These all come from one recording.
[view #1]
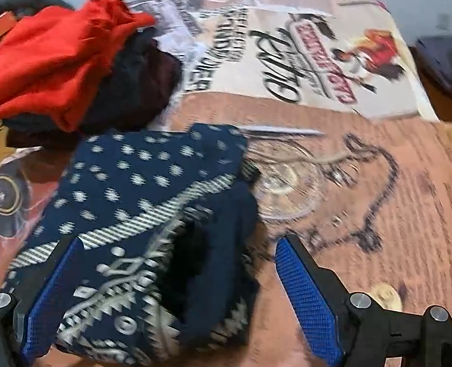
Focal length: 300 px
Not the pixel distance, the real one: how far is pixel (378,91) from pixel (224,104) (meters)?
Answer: ~0.290 metres.
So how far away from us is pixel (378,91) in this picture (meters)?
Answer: ~0.476 metres.
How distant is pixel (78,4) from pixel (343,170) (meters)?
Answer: ~1.768 metres.
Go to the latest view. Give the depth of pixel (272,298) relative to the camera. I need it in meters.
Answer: ~0.221 metres.
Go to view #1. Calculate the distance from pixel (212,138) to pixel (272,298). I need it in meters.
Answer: ~0.167 metres.
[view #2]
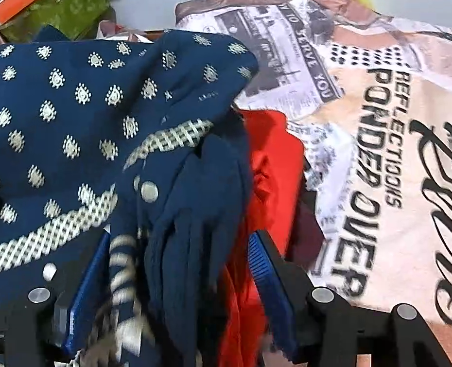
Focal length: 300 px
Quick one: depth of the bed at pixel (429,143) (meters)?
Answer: ~0.342 metres.
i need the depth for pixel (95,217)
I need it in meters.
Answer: ~0.138 metres.
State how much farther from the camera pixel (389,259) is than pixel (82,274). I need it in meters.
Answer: ~0.180 metres.
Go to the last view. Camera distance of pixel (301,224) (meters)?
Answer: ~0.244 metres.
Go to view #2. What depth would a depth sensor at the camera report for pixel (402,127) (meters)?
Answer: ~0.358 metres.
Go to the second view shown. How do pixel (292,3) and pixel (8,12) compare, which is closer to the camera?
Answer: Pixel (292,3).
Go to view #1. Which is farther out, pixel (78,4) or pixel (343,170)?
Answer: Pixel (78,4).
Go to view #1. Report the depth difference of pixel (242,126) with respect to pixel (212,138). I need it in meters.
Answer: ~0.101 metres.
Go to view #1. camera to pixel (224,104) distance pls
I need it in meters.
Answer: ~0.429 metres.
